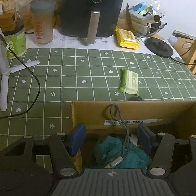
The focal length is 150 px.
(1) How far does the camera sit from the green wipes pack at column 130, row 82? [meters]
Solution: 0.488 m
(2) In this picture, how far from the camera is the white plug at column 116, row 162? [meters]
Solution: 0.230 m
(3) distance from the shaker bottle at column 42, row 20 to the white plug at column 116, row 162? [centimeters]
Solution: 47.5 cm
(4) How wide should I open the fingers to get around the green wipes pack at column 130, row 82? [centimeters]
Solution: 5.7 cm
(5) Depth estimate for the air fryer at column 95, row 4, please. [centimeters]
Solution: 48.7 cm
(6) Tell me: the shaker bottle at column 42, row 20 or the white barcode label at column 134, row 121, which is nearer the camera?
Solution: the white barcode label
